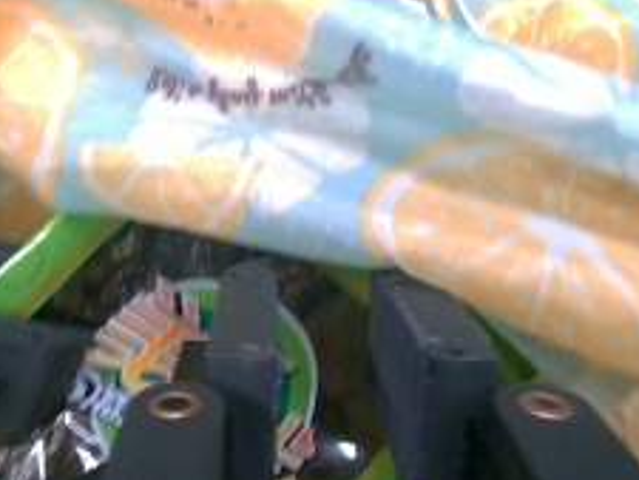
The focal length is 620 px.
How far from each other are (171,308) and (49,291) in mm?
38

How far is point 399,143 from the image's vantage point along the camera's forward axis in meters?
0.124

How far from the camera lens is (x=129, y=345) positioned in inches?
6.19

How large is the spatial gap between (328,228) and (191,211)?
0.025 metres

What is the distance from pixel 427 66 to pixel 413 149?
0.017 metres

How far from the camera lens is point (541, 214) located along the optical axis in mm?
128

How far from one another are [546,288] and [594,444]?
45mm

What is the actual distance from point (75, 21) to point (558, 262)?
0.325 feet

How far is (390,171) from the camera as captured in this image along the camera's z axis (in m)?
0.119

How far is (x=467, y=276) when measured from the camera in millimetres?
103

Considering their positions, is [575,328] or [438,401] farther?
[575,328]

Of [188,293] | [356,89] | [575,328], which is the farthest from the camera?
[188,293]

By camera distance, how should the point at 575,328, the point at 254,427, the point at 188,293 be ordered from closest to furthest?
the point at 254,427 → the point at 575,328 → the point at 188,293

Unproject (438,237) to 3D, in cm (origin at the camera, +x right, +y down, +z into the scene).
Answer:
(2.0, 0.0, 10.5)

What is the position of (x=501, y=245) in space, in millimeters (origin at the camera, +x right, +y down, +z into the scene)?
(30, 1, 107)

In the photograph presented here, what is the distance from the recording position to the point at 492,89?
113mm

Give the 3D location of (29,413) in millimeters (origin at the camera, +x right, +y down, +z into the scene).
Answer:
(-57, 34, 115)

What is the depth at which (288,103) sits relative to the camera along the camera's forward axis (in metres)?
0.119

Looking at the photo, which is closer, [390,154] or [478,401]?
[478,401]

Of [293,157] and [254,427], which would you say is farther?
[293,157]

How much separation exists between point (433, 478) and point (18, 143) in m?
0.106

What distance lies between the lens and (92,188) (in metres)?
0.118

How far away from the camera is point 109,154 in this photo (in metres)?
0.114
